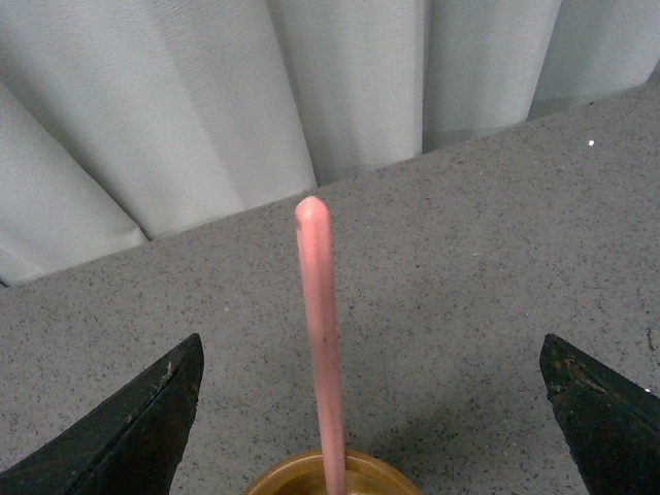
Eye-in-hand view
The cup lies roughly 7.6 centimeters from the fingertips.
